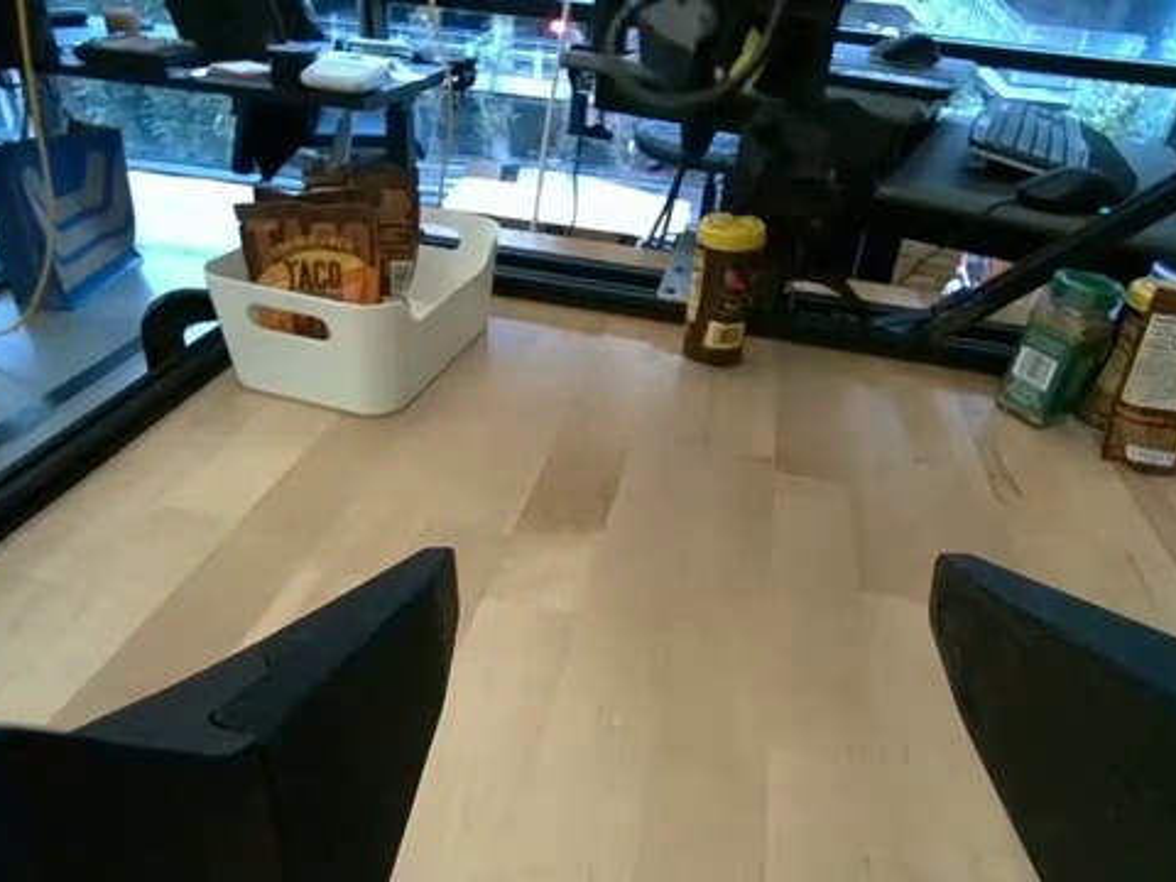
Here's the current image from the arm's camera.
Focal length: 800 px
Operator: In a selfie-style mirrored version of this photo, is the green-lidded jar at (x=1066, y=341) on the left side?
(a) no (b) yes
Robot: b
Operator: Is a left pan the correct fix for the green-lidded jar being off-centre?
(a) yes (b) no
Robot: b
Operator: To centre the green lid in the frame, would a right or left pan of the camera help?
(a) right (b) left
Robot: a
